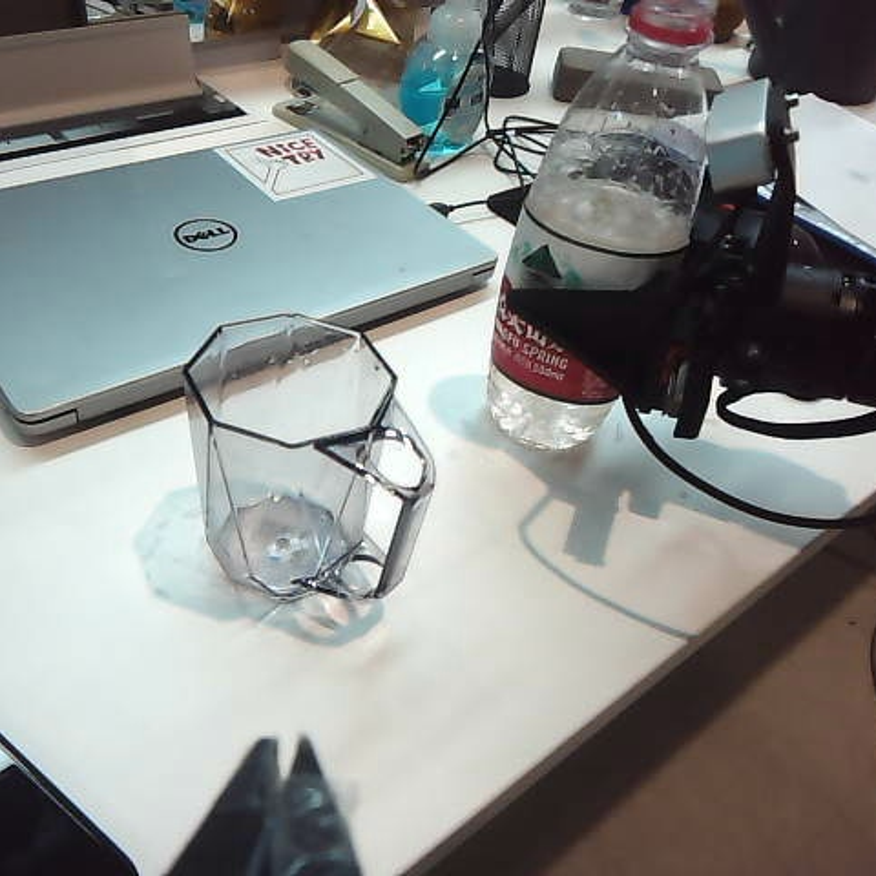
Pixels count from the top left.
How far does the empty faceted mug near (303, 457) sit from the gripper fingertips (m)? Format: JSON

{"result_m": 0.201}

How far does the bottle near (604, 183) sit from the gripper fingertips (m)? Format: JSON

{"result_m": 0.304}

